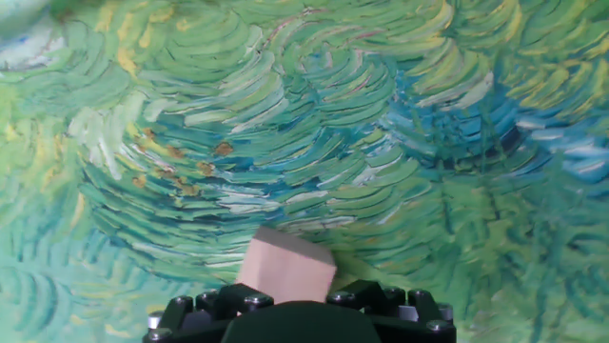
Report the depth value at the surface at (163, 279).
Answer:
Approximately 0.327 metres.
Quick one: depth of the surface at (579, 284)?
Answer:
Approximately 0.332 metres.
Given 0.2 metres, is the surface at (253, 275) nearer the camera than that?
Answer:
No.
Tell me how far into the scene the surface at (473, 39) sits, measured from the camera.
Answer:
Approximately 0.330 metres.
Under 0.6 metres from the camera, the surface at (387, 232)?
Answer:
Yes.
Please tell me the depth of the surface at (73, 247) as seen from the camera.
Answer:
Approximately 0.326 metres.
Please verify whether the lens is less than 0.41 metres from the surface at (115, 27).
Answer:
Yes.
